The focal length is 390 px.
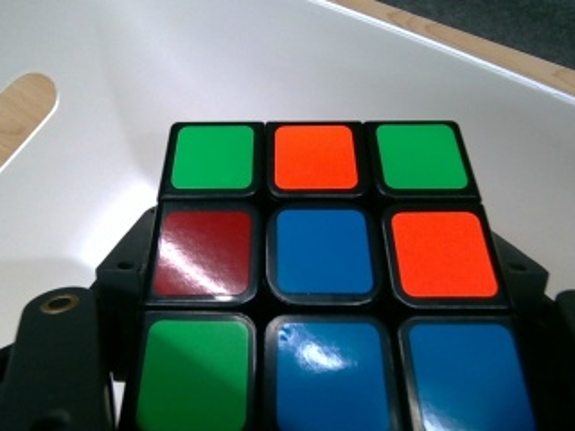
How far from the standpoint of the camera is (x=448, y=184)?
0.254 feet

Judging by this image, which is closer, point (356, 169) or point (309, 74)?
point (356, 169)

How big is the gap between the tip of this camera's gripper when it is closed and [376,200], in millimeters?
38

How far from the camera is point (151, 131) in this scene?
246mm

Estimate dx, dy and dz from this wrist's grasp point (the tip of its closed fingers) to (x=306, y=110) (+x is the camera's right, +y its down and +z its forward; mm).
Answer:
(4, -51, 55)

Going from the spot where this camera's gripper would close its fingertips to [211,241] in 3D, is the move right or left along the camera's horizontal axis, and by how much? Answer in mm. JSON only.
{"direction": "left", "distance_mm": 18}

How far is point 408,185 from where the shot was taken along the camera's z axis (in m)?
0.077

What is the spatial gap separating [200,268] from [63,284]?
20.9cm

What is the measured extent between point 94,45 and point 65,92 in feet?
0.089

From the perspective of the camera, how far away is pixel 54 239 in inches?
8.95

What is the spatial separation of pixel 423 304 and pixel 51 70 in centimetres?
19.3

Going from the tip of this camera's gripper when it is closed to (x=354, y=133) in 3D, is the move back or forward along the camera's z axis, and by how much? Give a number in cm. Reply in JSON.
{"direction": "back", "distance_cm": 2.7}

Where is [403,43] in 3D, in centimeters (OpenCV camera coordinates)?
(3.3, -4.9, 11.3)

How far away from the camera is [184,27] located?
0.164 metres

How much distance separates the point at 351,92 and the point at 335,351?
0.345ft

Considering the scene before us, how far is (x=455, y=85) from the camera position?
0.114 meters

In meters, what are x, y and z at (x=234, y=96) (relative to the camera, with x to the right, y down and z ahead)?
(-0.026, -0.058, 0.189)

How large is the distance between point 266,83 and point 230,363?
0.432ft

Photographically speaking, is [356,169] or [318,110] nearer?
[356,169]

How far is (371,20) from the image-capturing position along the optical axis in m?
0.114

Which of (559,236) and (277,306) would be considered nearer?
(277,306)

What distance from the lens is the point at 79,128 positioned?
0.680 ft

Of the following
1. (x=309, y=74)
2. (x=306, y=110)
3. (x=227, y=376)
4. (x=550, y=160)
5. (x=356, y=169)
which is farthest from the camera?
(x=306, y=110)

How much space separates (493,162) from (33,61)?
0.192 meters

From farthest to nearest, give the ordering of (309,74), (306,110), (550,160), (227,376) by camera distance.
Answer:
(306,110) > (309,74) > (550,160) > (227,376)

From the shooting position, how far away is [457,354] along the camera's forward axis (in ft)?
0.206

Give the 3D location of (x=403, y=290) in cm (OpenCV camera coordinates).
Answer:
(2.0, 1.3, 6.8)
